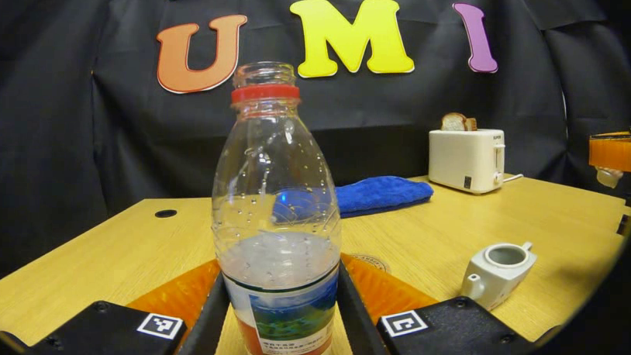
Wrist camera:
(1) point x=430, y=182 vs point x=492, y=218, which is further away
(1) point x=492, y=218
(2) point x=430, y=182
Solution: (2) point x=430, y=182
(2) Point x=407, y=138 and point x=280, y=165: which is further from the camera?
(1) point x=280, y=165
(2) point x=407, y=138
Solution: (2) point x=407, y=138
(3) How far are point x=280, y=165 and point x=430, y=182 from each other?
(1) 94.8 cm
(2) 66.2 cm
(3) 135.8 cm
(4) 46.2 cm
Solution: (2) 66.2 cm
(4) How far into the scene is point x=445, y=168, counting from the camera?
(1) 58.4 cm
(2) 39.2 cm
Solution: (1) 58.4 cm
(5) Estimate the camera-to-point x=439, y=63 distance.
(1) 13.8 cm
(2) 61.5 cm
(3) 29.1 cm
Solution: (2) 61.5 cm
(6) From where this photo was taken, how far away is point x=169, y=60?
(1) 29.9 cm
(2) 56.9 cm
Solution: (2) 56.9 cm
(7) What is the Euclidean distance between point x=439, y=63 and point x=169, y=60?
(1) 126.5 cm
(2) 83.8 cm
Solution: (2) 83.8 cm
